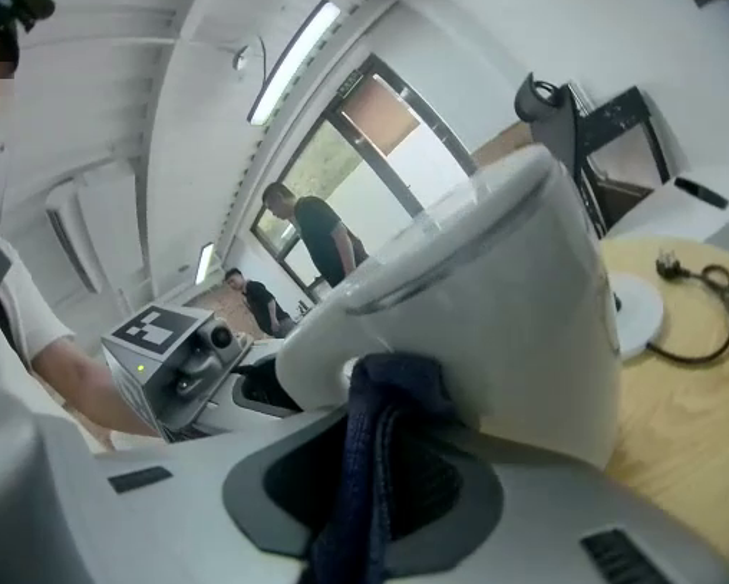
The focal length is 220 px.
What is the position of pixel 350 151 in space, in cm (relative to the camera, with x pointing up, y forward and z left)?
(176.6, 244.7, 17.5)

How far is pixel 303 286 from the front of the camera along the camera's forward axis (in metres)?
4.134

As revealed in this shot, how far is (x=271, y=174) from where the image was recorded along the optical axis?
2.805 m

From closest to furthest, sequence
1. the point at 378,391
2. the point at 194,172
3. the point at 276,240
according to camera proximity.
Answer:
the point at 378,391 < the point at 194,172 < the point at 276,240

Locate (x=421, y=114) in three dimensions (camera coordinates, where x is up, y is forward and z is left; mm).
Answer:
(1930, 1923, -602)

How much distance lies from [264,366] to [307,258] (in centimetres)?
373.1

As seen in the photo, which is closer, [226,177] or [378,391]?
[378,391]

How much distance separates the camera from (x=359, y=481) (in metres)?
0.066

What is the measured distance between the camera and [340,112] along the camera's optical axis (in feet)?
7.239

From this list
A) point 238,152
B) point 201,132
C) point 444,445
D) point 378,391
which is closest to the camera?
point 444,445

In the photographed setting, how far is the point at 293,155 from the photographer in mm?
2742

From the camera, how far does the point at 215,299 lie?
4.256 m

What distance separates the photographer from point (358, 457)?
0.071 m

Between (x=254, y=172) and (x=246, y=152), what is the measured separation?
342 mm

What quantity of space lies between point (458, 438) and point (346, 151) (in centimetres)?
303.3

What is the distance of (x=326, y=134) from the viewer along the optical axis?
2.427 meters

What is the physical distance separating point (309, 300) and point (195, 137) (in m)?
3.210

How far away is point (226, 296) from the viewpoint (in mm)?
4366

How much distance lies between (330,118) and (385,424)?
124.64 inches

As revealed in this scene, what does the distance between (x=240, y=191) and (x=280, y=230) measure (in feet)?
3.064

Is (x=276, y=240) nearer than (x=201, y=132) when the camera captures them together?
No

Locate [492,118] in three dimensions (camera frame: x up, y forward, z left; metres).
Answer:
(1.573, 1.467, -1.141)

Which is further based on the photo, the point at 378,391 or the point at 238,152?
the point at 238,152
